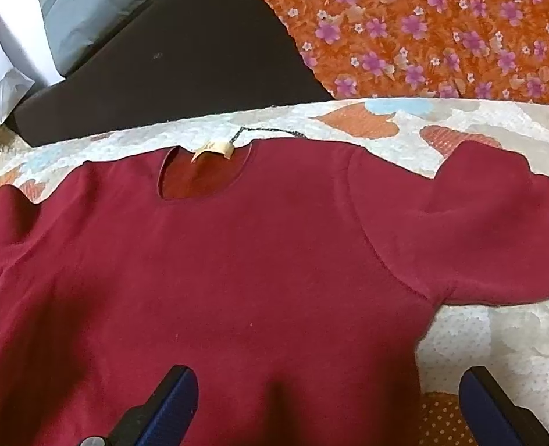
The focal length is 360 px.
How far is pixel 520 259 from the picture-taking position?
0.204m

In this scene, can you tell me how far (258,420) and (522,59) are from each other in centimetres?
52.8

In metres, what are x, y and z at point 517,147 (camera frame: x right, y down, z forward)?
(0.259, -0.092, 0.321)

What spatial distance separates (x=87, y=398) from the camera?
0.177 meters

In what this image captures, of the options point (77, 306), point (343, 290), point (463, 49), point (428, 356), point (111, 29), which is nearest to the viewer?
point (428, 356)

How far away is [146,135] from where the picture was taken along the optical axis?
47.7 cm

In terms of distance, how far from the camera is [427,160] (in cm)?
31.7

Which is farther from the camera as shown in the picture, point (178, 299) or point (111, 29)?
point (111, 29)

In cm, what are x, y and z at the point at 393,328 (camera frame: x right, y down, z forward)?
(6.4, 5.7, 18.1)

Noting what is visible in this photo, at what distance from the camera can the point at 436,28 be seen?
38.3 centimetres

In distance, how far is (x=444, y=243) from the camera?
0.708 ft

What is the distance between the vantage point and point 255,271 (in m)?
0.231

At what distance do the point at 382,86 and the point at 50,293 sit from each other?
46.1cm

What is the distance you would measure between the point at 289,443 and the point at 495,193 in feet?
0.699

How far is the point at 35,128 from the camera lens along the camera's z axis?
59.5 cm

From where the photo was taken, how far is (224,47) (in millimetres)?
461

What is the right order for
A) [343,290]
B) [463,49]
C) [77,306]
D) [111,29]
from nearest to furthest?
[343,290], [77,306], [463,49], [111,29]

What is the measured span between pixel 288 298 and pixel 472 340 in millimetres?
114

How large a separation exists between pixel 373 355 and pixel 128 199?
274 millimetres

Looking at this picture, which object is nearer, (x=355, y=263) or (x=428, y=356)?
(x=428, y=356)

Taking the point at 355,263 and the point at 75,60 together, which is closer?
the point at 355,263

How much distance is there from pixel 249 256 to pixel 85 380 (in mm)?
138

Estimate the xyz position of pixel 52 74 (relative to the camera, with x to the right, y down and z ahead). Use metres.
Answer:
(-0.517, -0.357, 0.662)
